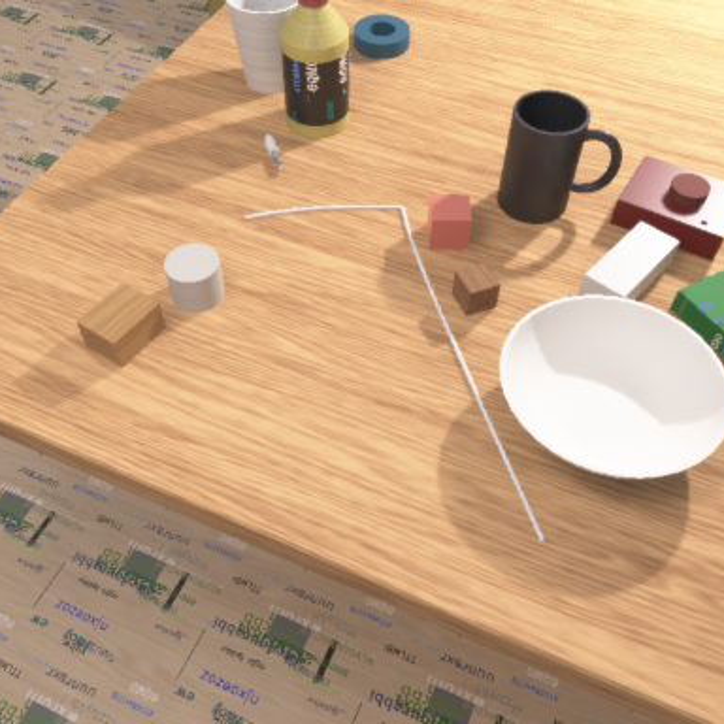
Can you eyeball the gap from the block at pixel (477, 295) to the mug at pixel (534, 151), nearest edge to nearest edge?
94 millimeters
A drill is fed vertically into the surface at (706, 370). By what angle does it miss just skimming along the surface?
30°
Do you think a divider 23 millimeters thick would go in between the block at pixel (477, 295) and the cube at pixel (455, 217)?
Yes
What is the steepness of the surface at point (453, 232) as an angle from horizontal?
90°
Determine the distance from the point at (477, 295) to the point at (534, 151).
140 millimeters
